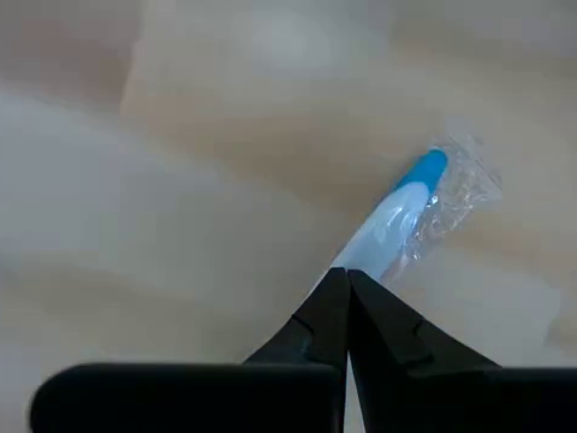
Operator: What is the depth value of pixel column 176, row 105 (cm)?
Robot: 10.4 centimeters
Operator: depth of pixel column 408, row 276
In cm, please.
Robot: 11.6 centimeters
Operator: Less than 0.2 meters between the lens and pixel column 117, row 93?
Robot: yes
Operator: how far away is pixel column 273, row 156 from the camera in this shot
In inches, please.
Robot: 4.2 inches
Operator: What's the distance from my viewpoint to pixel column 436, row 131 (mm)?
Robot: 106 millimeters
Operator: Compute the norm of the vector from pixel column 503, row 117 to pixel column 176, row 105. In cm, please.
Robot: 8.9 centimeters
